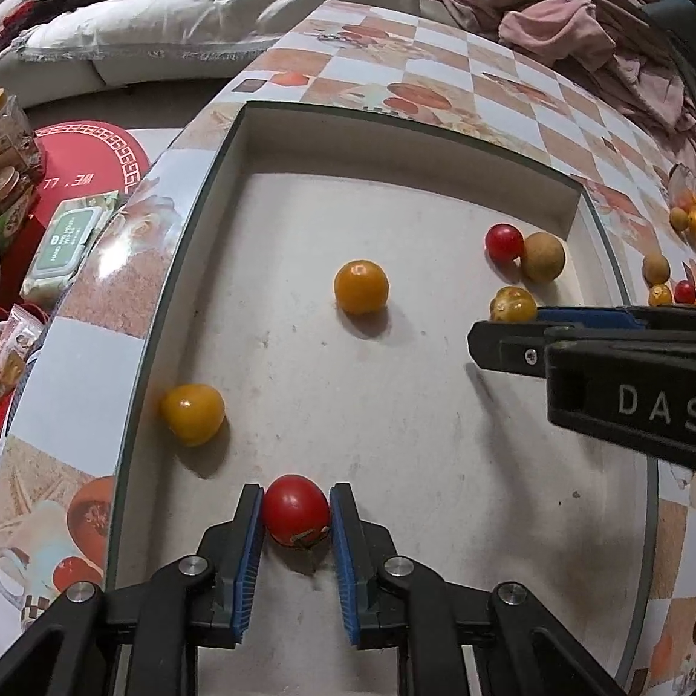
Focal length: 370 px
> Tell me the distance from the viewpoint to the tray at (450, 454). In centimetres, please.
Its depth is about 13.6 centimetres.
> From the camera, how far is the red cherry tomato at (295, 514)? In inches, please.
The red cherry tomato at (295, 514) sits about 4.2 inches away.
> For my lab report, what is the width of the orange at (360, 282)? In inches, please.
Something like 0.9 inches.
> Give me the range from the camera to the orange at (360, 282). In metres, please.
Roughly 0.135 metres from the viewpoint.
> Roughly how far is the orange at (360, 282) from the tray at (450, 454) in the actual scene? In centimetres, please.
My estimate is 7.5 centimetres.
